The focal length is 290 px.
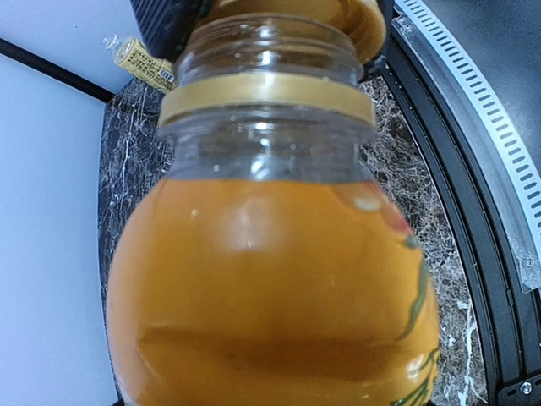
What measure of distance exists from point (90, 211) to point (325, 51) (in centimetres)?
78.7

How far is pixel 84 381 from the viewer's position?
48.4 centimetres

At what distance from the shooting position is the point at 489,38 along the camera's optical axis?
0.872 feet

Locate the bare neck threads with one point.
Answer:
(263, 43)

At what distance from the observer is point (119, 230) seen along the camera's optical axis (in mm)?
594

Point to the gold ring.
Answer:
(266,89)

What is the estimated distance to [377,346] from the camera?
0.05 meters

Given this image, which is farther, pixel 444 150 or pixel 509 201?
pixel 444 150

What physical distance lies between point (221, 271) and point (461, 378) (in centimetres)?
33.5

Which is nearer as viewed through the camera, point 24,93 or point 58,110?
point 24,93

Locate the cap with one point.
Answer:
[359,20]

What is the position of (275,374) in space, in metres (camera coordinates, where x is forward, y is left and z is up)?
(0.049, -0.002, -0.033)

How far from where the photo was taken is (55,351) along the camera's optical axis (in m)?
0.46

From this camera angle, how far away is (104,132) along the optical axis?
75.2cm

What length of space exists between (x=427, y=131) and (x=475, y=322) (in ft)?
0.74

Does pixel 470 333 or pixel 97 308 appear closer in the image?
pixel 470 333

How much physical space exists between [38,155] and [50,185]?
91 mm

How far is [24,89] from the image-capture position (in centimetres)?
57.9

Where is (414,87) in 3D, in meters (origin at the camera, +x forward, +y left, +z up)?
(0.319, -0.195, 0.150)

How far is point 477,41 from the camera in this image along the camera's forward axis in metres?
0.28
